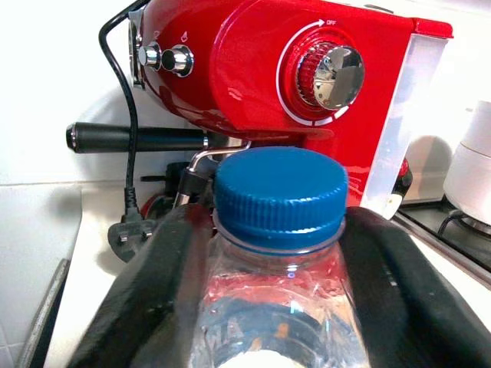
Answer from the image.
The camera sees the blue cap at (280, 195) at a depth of 7 cm.
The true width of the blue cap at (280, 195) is 3 cm.
